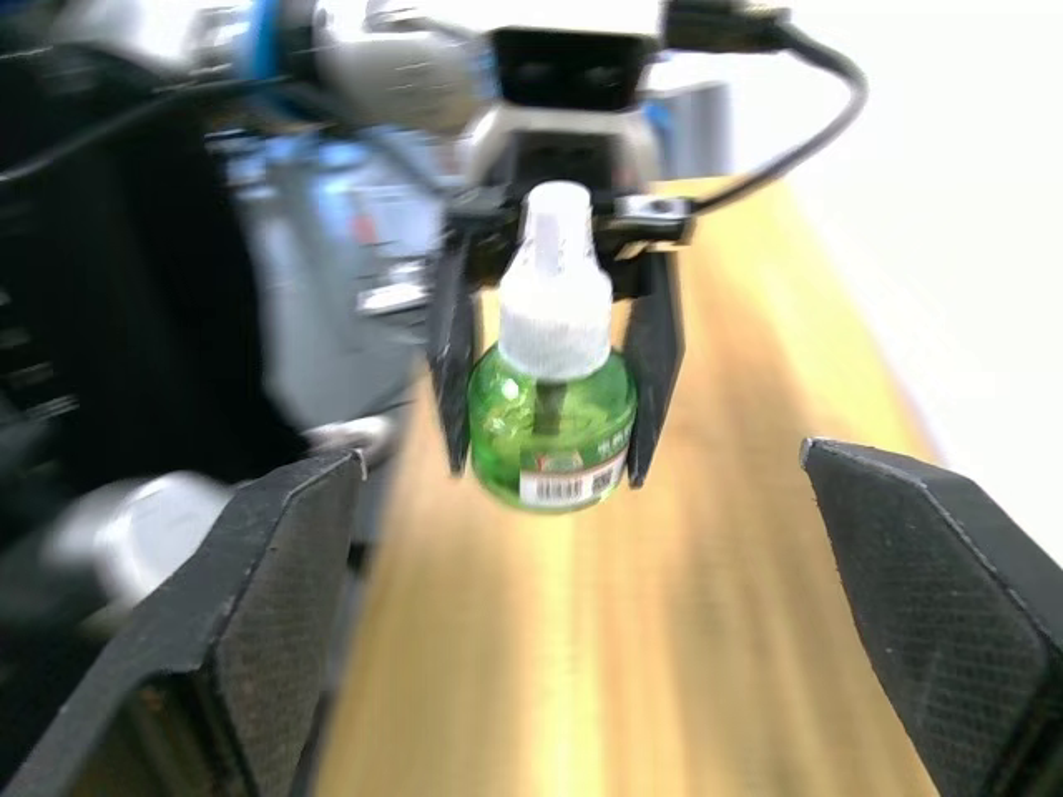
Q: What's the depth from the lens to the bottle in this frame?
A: 147mm
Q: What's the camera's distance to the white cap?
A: 134mm
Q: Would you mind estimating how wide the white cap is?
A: 23mm
